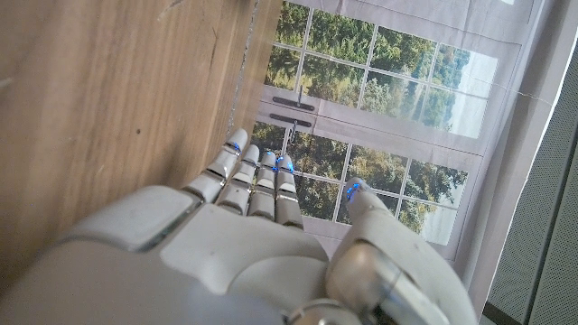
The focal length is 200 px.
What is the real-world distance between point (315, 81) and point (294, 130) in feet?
0.490

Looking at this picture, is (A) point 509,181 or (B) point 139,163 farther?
(A) point 509,181

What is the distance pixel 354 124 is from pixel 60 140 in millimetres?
628

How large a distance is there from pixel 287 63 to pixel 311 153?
0.851 ft

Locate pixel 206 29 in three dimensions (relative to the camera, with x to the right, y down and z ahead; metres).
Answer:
(-0.081, -0.121, 0.189)

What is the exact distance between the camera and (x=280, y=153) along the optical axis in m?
0.620

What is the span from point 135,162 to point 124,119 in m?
0.031

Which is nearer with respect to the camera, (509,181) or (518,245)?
(509,181)

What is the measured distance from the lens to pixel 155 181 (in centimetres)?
16.7

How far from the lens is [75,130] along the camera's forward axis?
0.304 feet

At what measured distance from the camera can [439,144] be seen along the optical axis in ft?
2.134

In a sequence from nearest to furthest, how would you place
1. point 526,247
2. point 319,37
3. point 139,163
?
point 139,163 < point 319,37 < point 526,247

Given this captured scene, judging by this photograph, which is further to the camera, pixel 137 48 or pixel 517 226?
pixel 517 226

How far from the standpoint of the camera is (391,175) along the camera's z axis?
65.2 centimetres

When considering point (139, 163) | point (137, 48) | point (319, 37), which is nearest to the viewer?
point (137, 48)

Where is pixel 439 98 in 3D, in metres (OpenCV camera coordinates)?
(0.462, -0.206, 0.636)

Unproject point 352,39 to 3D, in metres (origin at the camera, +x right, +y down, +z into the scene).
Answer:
(0.181, -0.363, 0.610)

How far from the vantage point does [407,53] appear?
62.0cm

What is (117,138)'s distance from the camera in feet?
0.387

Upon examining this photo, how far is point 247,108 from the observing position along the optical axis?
0.447 metres

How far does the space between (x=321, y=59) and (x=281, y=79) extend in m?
0.133

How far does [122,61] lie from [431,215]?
0.812m

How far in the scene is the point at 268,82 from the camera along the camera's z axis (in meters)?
0.605
